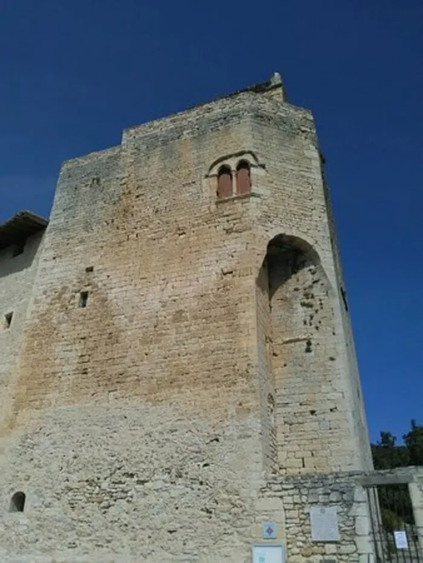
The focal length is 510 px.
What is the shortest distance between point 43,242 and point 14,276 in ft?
4.44

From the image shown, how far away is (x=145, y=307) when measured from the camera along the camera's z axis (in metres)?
9.95

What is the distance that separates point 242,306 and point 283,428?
7.41 feet

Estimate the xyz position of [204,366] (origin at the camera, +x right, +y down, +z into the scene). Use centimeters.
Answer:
(-12, 147, 875)

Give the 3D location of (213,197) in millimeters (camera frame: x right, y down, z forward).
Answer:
(44, -1742, 10547)

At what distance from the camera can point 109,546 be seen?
26.2 feet

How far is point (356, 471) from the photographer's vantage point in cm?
717

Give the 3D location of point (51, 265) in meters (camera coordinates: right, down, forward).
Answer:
(-3.70, -0.37, 11.72)

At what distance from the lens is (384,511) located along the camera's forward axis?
992 centimetres

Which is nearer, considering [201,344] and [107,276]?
[201,344]

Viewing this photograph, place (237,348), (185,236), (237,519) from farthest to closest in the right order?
(185,236), (237,348), (237,519)

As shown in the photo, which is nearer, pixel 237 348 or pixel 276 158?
pixel 237 348

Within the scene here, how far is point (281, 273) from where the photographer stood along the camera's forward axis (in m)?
10.5

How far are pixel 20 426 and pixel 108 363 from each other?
6.89ft

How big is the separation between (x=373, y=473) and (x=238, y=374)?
2.53 m

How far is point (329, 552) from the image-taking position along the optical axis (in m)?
6.86

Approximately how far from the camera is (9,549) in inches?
340

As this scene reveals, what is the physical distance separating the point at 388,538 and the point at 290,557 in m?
1.36

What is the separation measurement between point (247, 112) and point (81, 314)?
5676 mm

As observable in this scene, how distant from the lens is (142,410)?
8.85 meters

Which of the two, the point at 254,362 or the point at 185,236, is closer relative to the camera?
the point at 254,362

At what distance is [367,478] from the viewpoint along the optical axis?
6996 millimetres

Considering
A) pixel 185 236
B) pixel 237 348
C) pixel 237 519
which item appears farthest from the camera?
pixel 185 236
